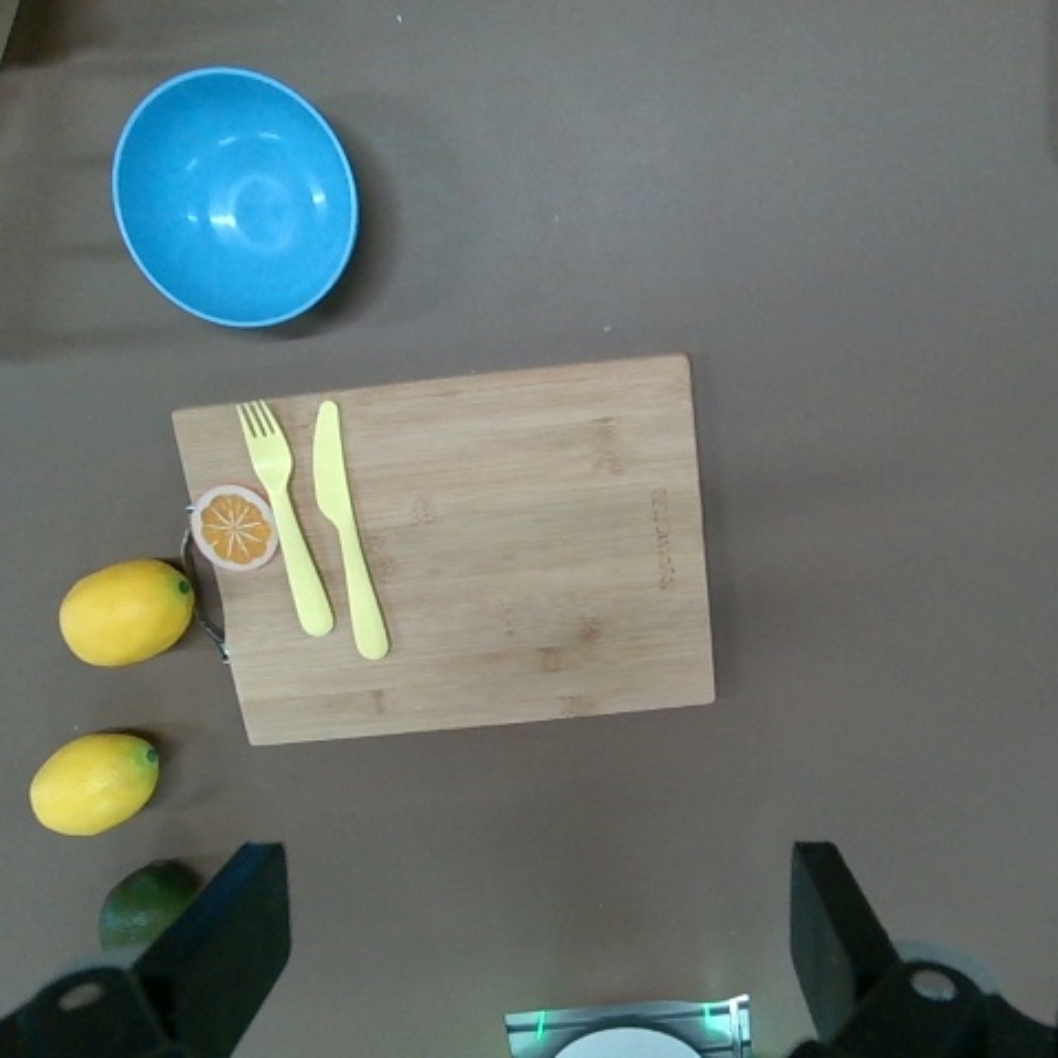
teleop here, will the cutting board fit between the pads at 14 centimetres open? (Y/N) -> N
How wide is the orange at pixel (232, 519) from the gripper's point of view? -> 5.4 centimetres
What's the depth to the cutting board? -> 55.2 centimetres
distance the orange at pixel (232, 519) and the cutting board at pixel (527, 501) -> 19.2 centimetres
